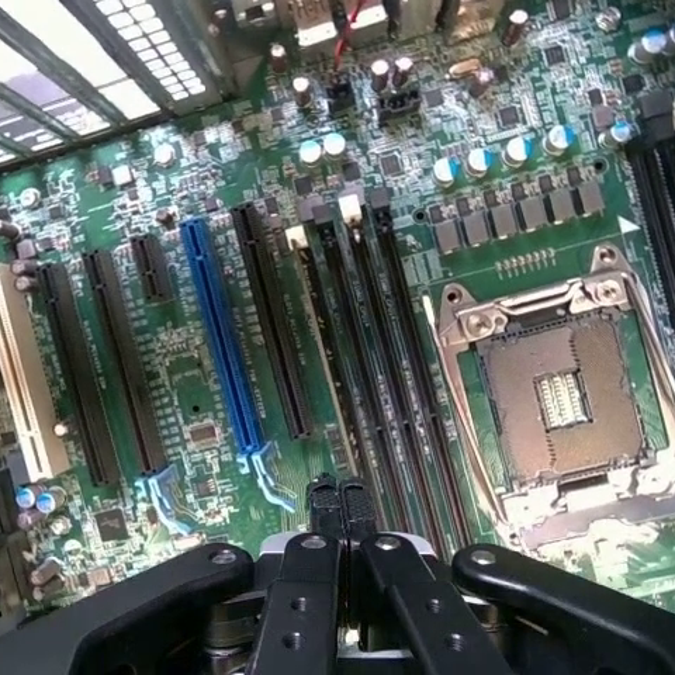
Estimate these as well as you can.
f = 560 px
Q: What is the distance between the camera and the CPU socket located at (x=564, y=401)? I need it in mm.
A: about 202 millimeters
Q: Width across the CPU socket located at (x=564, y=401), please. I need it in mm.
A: about 78 millimeters
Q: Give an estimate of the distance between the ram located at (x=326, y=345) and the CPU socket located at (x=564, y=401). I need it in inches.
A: about 3.5 inches
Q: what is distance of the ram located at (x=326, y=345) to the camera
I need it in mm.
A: about 210 millimeters
